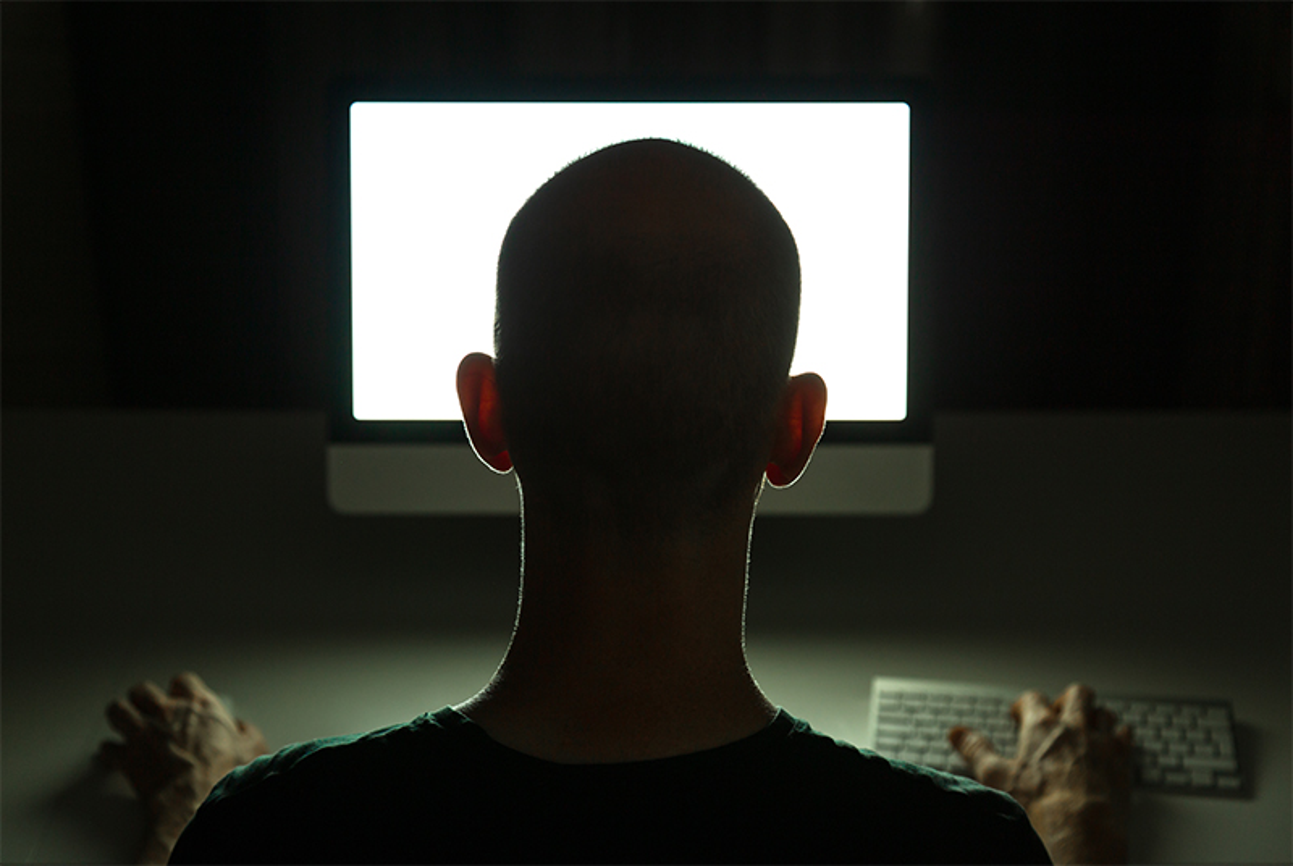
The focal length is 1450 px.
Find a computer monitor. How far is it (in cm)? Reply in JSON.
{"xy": [492, 170], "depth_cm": 133.4}
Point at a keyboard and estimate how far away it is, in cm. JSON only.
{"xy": [985, 710], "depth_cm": 117.6}
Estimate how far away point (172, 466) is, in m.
1.62
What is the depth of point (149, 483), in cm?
160.3
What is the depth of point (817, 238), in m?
1.34
